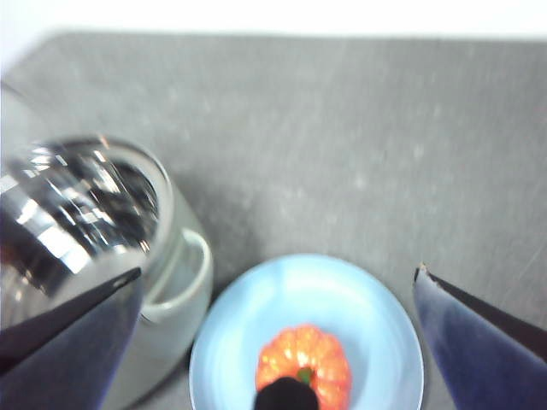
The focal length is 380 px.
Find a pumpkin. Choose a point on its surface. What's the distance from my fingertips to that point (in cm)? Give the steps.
Where the fingertips would meet: at (279, 278), depth: about 13.4 cm
Pumpkin: at (308, 354), depth: about 30.0 cm
Ahead = object depth - fingertip depth = 30.0 - 13.4 = 16.6 cm
Right of the fingertips: about 2.2 cm
Down from the fingertips: about 9.1 cm
Straight-line distance = sqrt(ahead^2 + right^2 + down^2) = sqrt(16.6^2 + 2.2^2 + 9.1^2) = 19.1 cm
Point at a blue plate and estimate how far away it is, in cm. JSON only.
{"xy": [326, 292], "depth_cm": 38.6}
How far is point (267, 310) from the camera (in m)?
0.39
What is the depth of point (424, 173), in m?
0.47
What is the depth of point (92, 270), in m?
0.45
